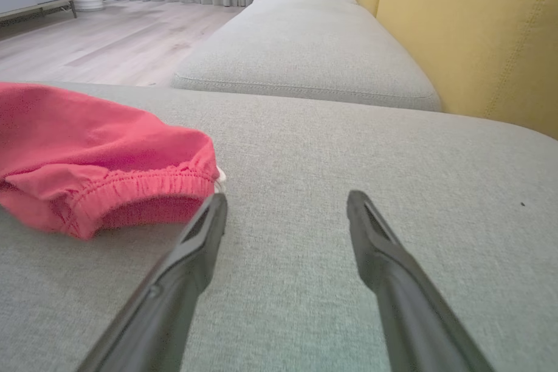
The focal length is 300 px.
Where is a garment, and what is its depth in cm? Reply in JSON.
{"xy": [151, 175], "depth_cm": 16.5}
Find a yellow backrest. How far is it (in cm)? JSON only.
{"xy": [526, 15], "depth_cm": 44.2}
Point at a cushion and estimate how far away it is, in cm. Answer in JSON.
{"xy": [537, 245], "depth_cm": 21.3}
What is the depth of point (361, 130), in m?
0.330
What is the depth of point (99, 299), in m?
0.163
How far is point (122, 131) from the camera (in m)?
0.199
